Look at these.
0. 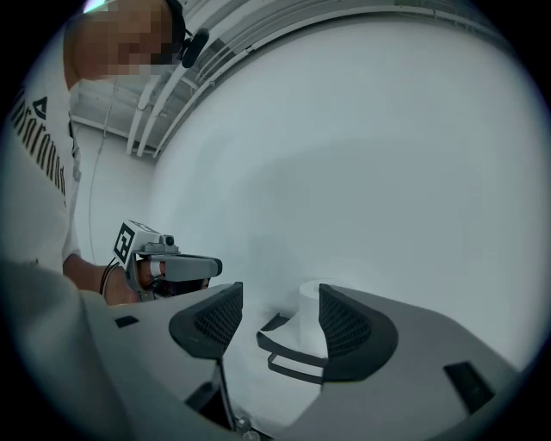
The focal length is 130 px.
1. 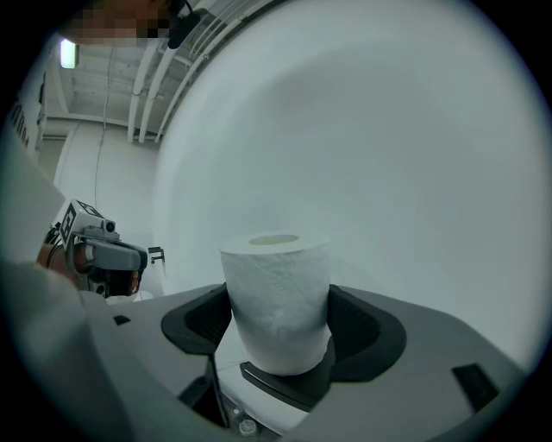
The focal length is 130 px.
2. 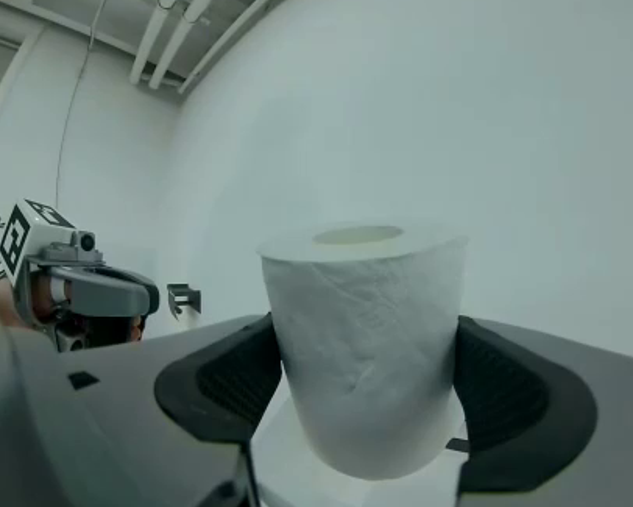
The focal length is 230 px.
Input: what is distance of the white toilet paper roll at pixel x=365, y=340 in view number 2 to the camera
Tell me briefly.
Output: 7.2 cm, roughly.
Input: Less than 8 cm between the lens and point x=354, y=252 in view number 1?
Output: no
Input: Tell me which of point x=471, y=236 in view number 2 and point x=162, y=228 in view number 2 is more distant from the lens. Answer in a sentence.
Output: Point x=162, y=228 in view number 2 is farther.
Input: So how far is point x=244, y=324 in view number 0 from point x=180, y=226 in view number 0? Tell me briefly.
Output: About 56.7 cm.
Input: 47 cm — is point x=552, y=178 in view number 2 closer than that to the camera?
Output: yes
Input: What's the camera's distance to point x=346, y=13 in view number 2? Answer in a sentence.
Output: I'd say 49.6 cm.
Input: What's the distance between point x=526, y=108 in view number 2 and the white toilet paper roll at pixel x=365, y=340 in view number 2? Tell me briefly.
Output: Looks like 42.8 cm.
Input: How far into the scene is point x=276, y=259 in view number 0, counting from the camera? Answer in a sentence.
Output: It's about 29.8 cm away.
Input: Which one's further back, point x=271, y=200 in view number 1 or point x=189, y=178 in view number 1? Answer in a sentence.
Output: Point x=189, y=178 in view number 1 is deeper.
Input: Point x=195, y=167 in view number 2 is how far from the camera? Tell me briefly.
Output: Roughly 116.8 cm from the viewpoint.
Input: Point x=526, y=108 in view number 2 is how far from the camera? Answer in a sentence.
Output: Point x=526, y=108 in view number 2 sits about 23.0 cm away.
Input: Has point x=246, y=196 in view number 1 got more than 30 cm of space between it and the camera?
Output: no
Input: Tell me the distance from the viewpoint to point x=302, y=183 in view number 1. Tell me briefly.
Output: Roughly 17.5 cm.
